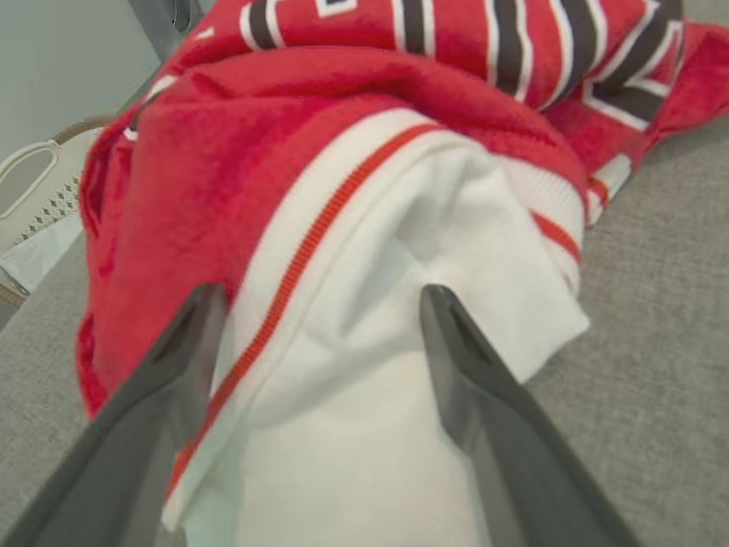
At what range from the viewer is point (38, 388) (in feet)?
0.519

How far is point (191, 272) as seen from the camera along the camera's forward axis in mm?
110

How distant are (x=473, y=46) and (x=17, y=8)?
22.41 inches

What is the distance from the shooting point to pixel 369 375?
0.340ft

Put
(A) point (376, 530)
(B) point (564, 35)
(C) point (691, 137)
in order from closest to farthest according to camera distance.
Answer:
(A) point (376, 530) → (B) point (564, 35) → (C) point (691, 137)

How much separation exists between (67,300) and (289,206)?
13.0 cm

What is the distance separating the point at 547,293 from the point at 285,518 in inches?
2.87

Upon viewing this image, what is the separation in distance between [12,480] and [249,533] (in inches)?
3.75

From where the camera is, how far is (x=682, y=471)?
0.115 m

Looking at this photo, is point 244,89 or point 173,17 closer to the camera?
point 244,89

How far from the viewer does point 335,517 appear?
0.098 meters

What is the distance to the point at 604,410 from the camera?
0.124m

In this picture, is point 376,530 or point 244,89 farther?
point 244,89

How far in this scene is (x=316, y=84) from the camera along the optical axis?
0.384ft

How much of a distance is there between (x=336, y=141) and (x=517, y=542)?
79 millimetres

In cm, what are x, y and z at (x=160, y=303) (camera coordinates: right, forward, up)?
(-4.9, 11.2, -0.7)

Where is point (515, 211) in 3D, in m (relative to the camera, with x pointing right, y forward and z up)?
(0.033, 0.111, 0.014)

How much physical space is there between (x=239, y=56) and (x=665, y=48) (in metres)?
0.108

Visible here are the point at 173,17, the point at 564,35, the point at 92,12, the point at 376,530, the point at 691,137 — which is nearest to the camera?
the point at 376,530

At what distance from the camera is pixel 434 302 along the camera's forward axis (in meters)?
0.100

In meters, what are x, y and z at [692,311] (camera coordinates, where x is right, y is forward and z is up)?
(0.084, 0.134, -0.010)

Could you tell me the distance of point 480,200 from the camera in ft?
0.362

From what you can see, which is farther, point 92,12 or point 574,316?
point 92,12
